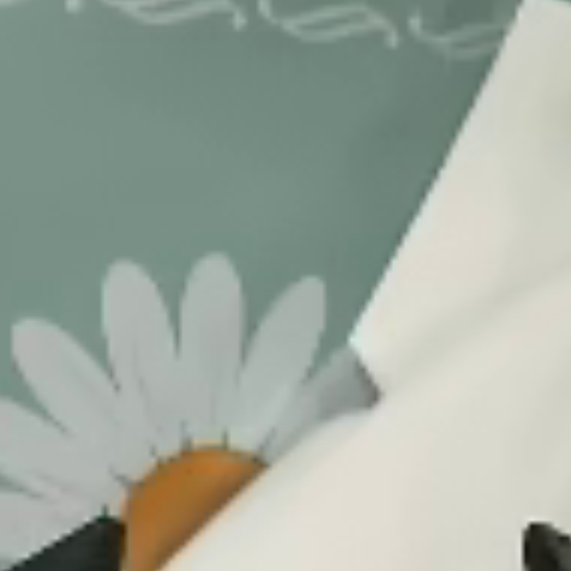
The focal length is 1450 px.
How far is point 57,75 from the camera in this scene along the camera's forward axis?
296 mm

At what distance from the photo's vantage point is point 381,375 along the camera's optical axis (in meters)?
0.312

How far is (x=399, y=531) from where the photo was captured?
0.304 metres

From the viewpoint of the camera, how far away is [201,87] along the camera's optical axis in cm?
30.5

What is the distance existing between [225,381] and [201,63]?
0.067 m

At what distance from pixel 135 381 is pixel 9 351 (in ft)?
0.085

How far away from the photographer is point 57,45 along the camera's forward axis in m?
0.297

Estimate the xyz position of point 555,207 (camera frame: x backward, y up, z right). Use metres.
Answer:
(-0.325, 0.018, 0.061)

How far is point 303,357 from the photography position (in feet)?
1.009

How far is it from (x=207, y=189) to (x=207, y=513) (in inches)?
2.65

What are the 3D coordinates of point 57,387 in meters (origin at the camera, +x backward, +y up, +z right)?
(-0.292, -0.021, -0.046)

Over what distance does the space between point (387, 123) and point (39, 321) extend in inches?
3.42

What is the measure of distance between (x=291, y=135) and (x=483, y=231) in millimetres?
48

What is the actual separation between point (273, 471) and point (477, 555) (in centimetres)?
4.8

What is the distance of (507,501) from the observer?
310 millimetres

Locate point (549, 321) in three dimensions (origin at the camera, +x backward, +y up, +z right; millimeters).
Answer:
(-317, -8, 58)

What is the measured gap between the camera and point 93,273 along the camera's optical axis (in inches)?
11.64

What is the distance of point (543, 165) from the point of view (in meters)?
0.326
